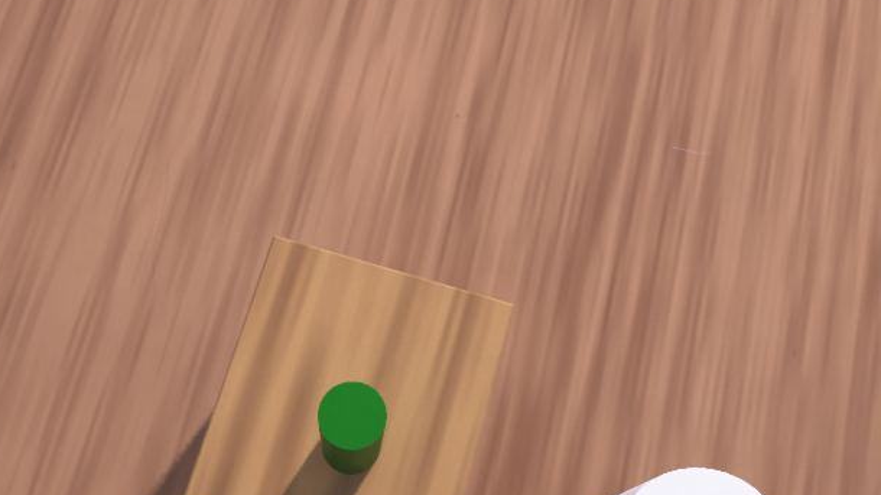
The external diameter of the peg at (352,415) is 1.2 centimeters.
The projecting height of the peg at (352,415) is 3.5 centimeters.
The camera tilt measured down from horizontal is 71 deg.
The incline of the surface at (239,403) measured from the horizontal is 0 deg.
